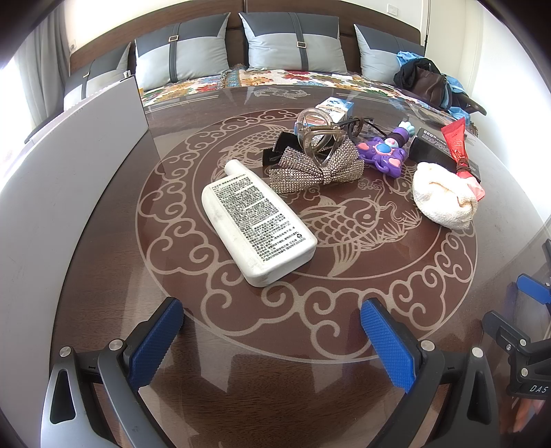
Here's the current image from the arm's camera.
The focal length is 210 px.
If a lamp at the camera lit two equally pale objects, which would get less light, the white bottle seen at (267, 240) or the purple toy?

The purple toy

Suppose the white bottle seen at (267, 240) gets carried past the purple toy to its far side. Would it go left or right across the image?

Right

If the photo were rotated 180 degrees, would the purple toy be to the left or right of the white bottle seen at (267, 240)?

Left

In a camera frame with z pointing forward, is the z-offset from the purple toy to the white bottle seen at (267, 240) negative or positive?

Negative

